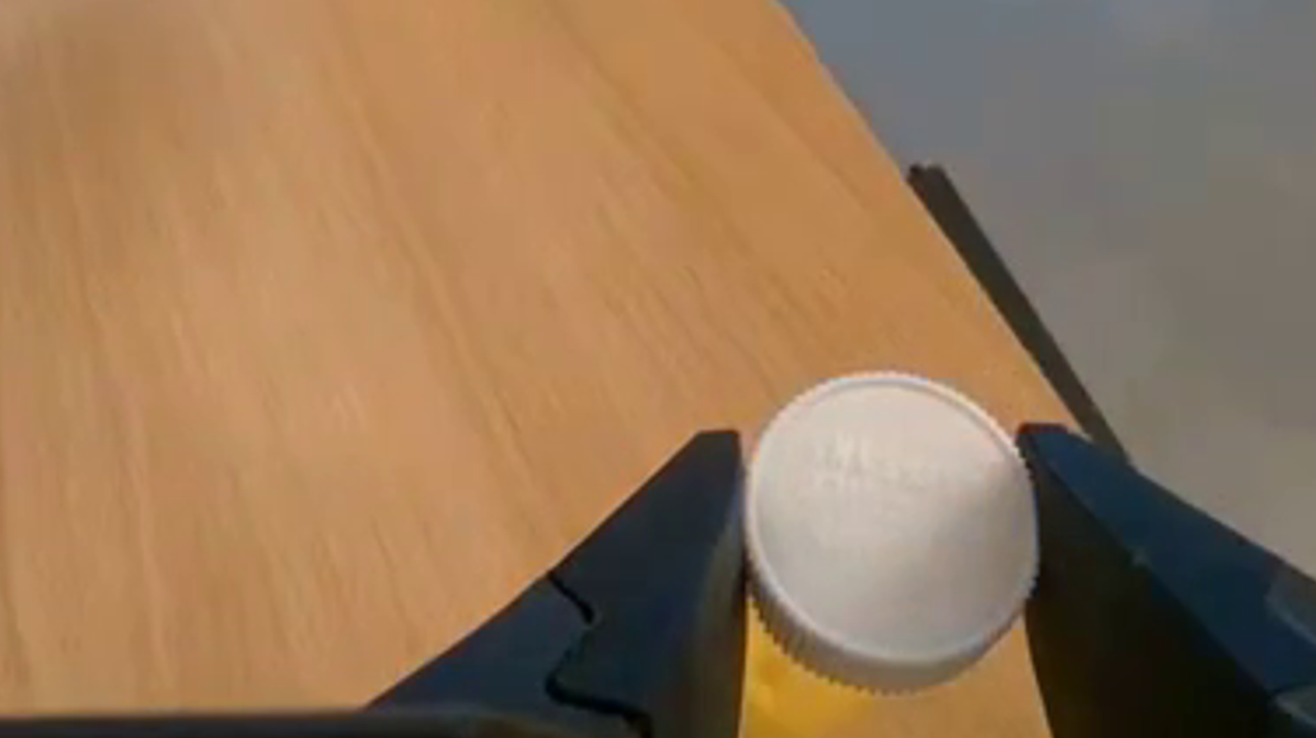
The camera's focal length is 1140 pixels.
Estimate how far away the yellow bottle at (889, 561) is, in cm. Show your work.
Real span ~ 2.6 cm
Edges: (886, 375), (892, 690)
Span in the image = sqrt((892 - 886)**2 + (690 - 375)**2) = 315 px
Depth = focal length * real span / span in the image = 1140 * 2.6 / 315 = 9.4 cm
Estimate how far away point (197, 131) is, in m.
0.190
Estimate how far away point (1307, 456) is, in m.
1.245
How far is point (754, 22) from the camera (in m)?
0.207
